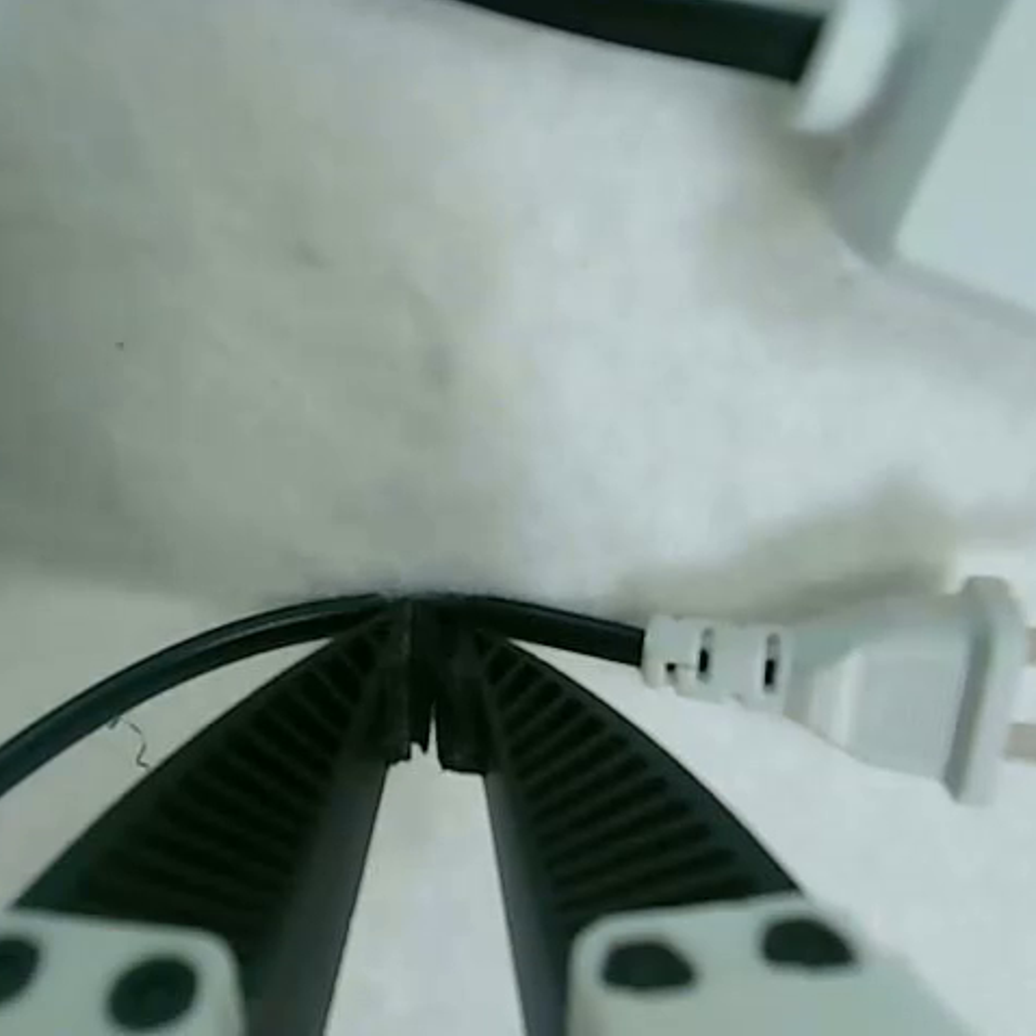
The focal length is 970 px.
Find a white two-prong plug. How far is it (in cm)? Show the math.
Position in the image: (900, 679)
Opposite edges: (870, 761), (932, 596)
Size in pixels = √((932 − 870)² + (761 − 596)²) = 176 px
Actual size ≈ 2.4 cm
Distance from the camera = focal length × actual size ÷ size in pixels = 970 × 2.4 ÷ 176 = 13.2 cm
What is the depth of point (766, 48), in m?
0.106
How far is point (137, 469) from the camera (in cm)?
13.8
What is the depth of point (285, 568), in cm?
14.6
